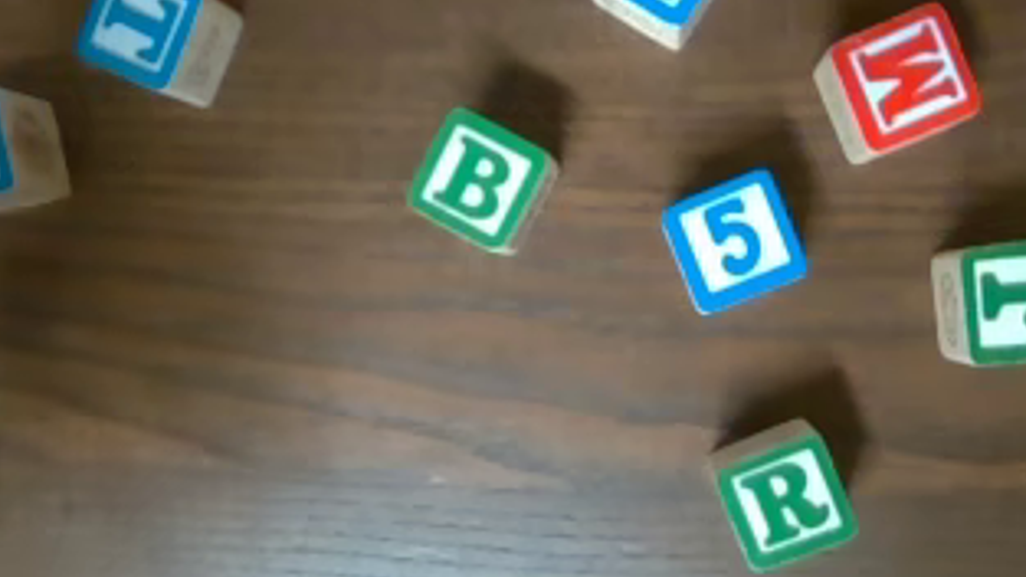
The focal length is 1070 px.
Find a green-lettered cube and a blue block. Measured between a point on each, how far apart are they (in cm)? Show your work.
Green-lettered cube: pixel (1011, 290), depth ≈ 26.9 cm
Blue block: pixel (732, 240), depth ≈ 27.7 cm
Difference across the image ≈ 7.1 cm
Depth difference = 27.7 - 26.9 = 0.8 cm
Total distance = √(difference across the image² + depth difference²) = √(7.1² + 0.8²) = 7.1 cm
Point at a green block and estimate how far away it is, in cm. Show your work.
Pixel: (775, 473)
Edge pixels: (761, 433), (806, 556)
Apparent size = √((806 - 761)² + (556 - 433)²) = 131 px
Actual size ≈ 3.5 cm
Depth = focal length × actual size / apparent size = 1070 × 3.5 / 131 = 28.6 cm
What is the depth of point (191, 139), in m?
0.327
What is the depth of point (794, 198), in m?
0.304
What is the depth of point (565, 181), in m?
0.313
